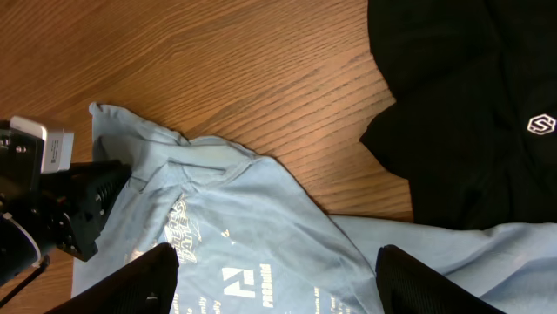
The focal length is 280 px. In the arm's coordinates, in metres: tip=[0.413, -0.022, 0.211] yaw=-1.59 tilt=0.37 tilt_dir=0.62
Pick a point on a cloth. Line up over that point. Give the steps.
Cloth: pixel (275, 257)
Going straight down, the gripper lands at: (323, 162)
Error right in the image ≈ -0.053 m
Error up in the image ≈ -0.117 m
Image right, in the arm's axes = (cos(yaw), sin(yaw)) = (cos(-1.59), sin(-1.59)) = (-0.019, -1.000)
Image up, in the arm's axes = (-sin(yaw), cos(yaw)) = (1.000, -0.019)
Move = error right * image right + error up * image up = -0.053 * (-0.019, -1.000) + (-0.117) * (1.000, -0.019) = (-0.116, 0.055) m
Target = tip + move = (0.413, -0.022) + (-0.116, 0.055) = (0.297, 0.033) m
Length of the move = sqrt((-0.116)^2 + 0.055^2) = 0.128 m
Lined up to begin with (within 0.02 m)? 0.128 >= 0.02, so no
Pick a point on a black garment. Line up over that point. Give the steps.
Black garment: pixel (465, 51)
Going straight down, the gripper lands at: (323, 162)
Error right in the image ≈ 0.119 m
Error up in the image ≈ 0.104 m
Image right, in the arm's axes = (cos(yaw), sin(yaw)) = (cos(-1.59), sin(-1.59)) = (-0.019, -1.000)
Image up, in the arm's axes = (-sin(yaw), cos(yaw)) = (1.000, -0.019)
Move = error right * image right + error up * image up = 0.119 * (-0.019, -1.000) + 0.104 * (1.000, -0.019) = (0.102, -0.121) m
Target = tip + move = (0.413, -0.022) + (0.102, -0.121) = (0.515, -0.143) m
Length of the move = sqrt(0.102^2 + (-0.121)^2) = 0.158 m
Lined up to begin with (within 0.02 m)? 0.158 >= 0.02, so no
